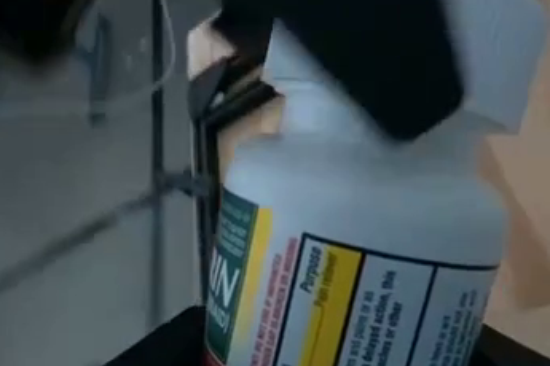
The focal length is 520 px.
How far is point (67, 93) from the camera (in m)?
3.014
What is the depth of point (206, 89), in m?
0.592
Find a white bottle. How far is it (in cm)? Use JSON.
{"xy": [362, 217], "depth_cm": 7.1}
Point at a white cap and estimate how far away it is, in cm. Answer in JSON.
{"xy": [493, 10], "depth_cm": 6.9}
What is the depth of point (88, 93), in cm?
284.9
